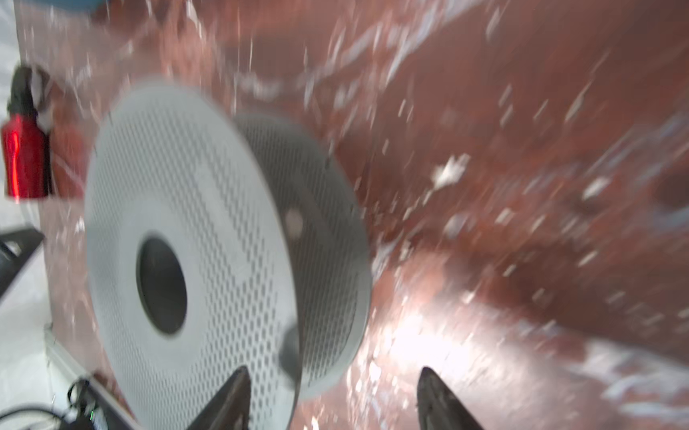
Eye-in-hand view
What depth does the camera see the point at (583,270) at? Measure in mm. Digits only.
109

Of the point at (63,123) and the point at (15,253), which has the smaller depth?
point at (15,253)

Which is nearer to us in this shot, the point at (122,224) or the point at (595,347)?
point at (595,347)

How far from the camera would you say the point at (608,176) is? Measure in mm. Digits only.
104

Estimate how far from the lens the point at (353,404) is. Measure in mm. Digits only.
164

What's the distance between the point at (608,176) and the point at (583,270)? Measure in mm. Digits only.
34

